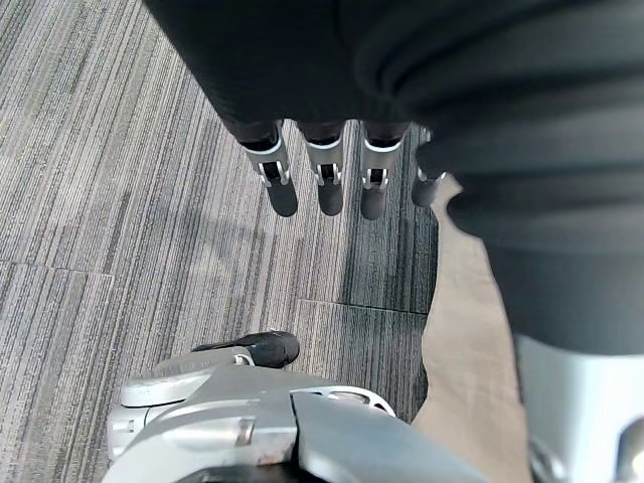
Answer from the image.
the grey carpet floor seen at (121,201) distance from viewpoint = 58cm
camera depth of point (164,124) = 63cm
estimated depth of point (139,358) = 53cm
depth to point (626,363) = 5cm
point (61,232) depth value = 55cm
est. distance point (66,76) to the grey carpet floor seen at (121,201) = 29cm
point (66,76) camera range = 61cm
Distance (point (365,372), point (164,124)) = 65cm
